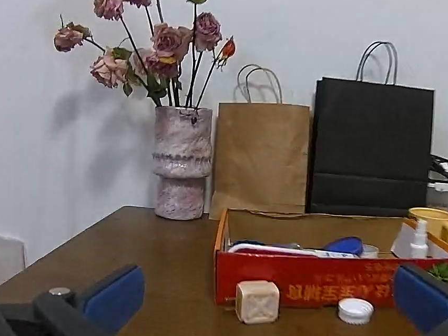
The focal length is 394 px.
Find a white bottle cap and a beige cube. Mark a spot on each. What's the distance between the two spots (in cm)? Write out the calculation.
White bottle cap: at (355, 311), depth ≈ 43.1 cm
Beige cube: at (257, 301), depth ≈ 41.6 cm
Offset across the image ≈ 11.6 cm
Depth offset = 43.1 − 41.6 = 1.5 cm
Distance = √(offset across the image² + depth offset²) = √(11.6² + 1.5²) = 11.7 cm
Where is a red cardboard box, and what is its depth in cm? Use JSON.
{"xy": [337, 284], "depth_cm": 46.0}
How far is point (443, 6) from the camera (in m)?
0.859
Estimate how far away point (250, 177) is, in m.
0.850
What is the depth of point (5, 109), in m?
0.907
